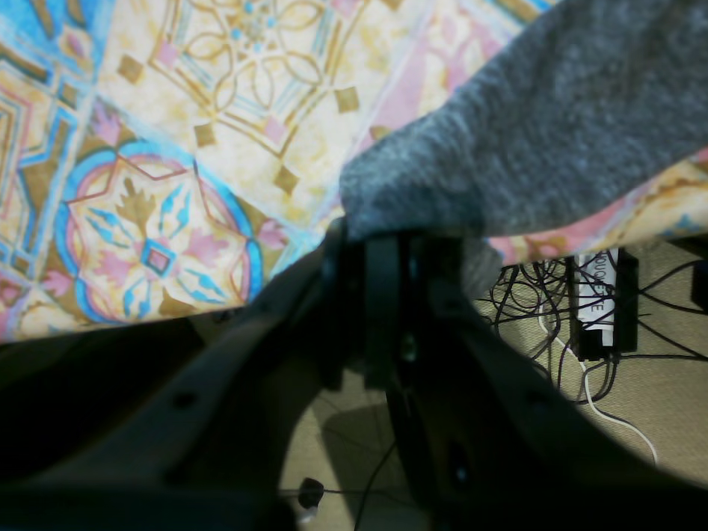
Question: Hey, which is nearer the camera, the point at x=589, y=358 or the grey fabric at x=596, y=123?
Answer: grey fabric at x=596, y=123

